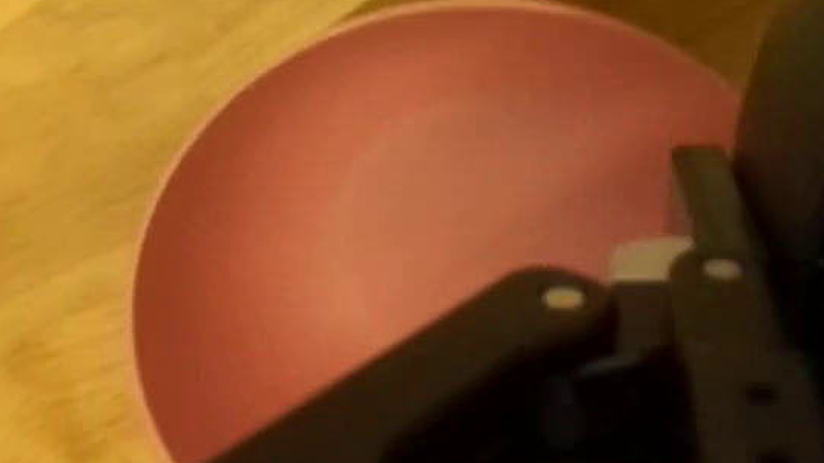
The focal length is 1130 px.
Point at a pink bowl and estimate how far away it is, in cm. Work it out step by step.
Pixel: (433, 158)
Edges: (133, 311), (679, 51)
Size in pixels = √((679 − 133)² + (311 − 51)²) = 605 px
Actual size ≈ 15.2 cm
Distance = focal length × actual size ÷ size in pixels = 1130 × 15.2 ÷ 605 = 28.4 cm
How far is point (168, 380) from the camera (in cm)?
29.0
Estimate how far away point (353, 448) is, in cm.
9.6
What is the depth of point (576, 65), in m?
0.292
